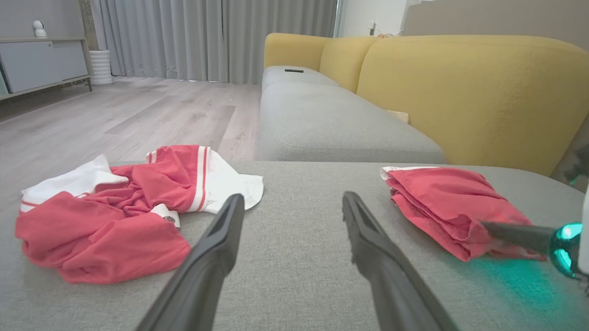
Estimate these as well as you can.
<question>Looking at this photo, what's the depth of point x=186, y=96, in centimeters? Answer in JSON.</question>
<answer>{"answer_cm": 268.1}</answer>
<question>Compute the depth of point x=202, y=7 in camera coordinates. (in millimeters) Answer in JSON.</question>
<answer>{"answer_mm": 3312}</answer>
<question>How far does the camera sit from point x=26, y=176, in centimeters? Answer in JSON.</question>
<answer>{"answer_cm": 104.1}</answer>
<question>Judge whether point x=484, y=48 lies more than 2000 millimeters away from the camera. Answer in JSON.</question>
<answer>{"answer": false}</answer>
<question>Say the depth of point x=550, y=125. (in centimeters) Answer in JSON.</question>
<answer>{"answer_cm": 67.2}</answer>
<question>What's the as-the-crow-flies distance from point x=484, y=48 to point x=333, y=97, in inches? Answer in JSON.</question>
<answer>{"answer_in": 23.7}</answer>
